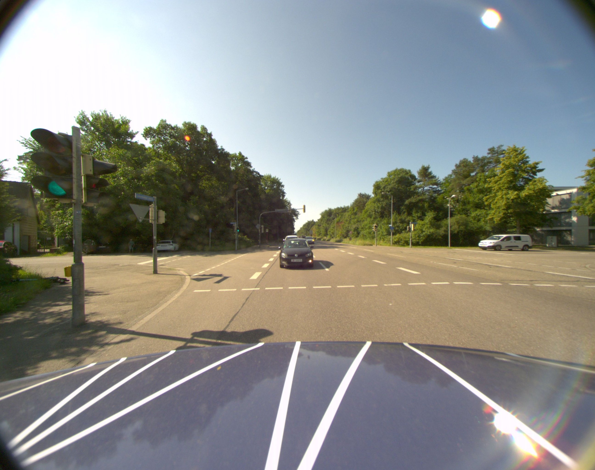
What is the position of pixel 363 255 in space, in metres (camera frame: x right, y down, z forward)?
(5.24, 1.45, 16.96)

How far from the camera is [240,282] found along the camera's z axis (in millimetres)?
7841

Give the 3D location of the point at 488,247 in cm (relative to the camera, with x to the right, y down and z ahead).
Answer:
(2100, 107, 2308)

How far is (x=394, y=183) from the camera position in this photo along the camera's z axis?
48631mm

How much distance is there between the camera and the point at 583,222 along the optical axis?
35.1 m

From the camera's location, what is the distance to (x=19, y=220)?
897cm

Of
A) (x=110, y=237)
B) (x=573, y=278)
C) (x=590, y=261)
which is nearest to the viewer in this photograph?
(x=573, y=278)

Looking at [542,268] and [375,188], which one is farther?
[375,188]

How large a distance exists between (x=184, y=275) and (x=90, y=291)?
10.4ft

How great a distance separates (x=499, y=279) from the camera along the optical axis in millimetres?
7690

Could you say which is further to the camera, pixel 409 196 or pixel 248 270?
pixel 409 196

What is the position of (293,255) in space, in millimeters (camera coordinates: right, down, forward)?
(-260, 841, 9610)

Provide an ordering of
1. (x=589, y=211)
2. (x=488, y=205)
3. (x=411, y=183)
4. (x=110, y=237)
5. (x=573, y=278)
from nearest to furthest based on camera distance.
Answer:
(x=573, y=278)
(x=110, y=237)
(x=589, y=211)
(x=488, y=205)
(x=411, y=183)

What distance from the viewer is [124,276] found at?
31.9 ft

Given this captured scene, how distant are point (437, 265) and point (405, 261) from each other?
5.54 feet

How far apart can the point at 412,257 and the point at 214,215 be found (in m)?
35.3

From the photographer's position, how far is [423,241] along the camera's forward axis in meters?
33.1

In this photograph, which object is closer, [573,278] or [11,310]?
[11,310]

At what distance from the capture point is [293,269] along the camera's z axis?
10.4m

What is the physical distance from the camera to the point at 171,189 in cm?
2560

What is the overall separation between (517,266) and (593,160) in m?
31.2

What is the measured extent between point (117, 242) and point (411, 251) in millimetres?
33990

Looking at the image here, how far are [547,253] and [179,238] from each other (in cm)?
4451
